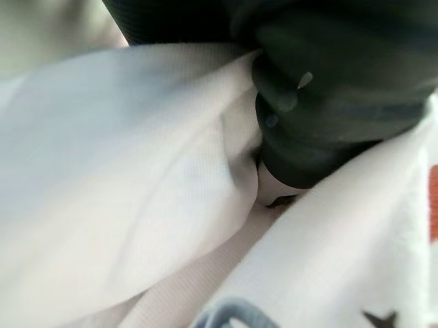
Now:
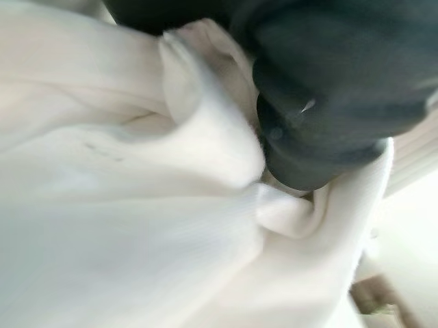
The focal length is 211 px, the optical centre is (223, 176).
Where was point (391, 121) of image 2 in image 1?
on the gripper
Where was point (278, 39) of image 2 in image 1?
on the gripper
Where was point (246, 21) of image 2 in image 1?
on the gripper
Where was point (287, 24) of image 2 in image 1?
on the gripper
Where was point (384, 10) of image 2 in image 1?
on the gripper
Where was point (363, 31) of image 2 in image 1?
on the gripper
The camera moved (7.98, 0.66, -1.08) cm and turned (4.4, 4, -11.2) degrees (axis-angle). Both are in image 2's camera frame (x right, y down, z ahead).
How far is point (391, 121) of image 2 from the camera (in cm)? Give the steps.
In image 1: it moves with the camera, so can't triangulate
Depth by eye ≈ 6.2 cm
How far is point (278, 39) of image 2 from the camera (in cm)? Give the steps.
In image 1: it moves with the camera, so can't triangulate
Depth by eye ≈ 5.6 cm
